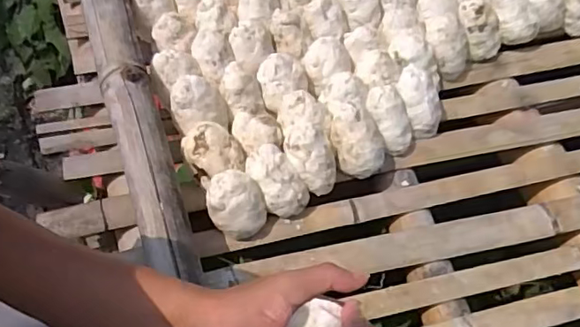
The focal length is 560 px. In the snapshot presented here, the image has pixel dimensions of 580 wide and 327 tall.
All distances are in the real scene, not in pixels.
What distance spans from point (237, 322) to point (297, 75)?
1.496ft

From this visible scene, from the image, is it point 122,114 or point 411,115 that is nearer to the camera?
point 122,114

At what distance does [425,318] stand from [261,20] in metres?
0.446

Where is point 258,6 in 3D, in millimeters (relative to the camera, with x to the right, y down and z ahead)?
(-46, -215, 786)

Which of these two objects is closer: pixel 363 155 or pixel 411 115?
pixel 363 155

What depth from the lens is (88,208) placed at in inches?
26.47

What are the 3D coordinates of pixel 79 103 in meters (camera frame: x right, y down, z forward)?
(-0.285, -0.080, 0.733)

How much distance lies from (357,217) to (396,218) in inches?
2.02

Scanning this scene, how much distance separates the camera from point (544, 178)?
31.88 inches

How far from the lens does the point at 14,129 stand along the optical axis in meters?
1.510

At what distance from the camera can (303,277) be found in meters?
0.390

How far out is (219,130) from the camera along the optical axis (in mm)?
681

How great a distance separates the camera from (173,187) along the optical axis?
0.614m

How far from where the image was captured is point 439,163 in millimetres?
787

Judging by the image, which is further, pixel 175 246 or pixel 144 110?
pixel 144 110

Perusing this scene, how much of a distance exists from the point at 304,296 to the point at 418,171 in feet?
1.422

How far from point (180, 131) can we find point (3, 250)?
0.340 meters

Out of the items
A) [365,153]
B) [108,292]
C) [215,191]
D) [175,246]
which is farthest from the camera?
[365,153]

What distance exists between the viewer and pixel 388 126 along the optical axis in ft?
2.429

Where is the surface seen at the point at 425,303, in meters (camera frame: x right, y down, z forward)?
(0.162, 0.170, 0.680)

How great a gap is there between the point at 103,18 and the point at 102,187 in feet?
0.708

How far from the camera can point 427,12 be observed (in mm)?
852

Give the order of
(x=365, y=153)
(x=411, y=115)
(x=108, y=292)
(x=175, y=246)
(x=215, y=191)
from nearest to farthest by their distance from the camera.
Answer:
(x=108, y=292) < (x=175, y=246) < (x=215, y=191) < (x=365, y=153) < (x=411, y=115)
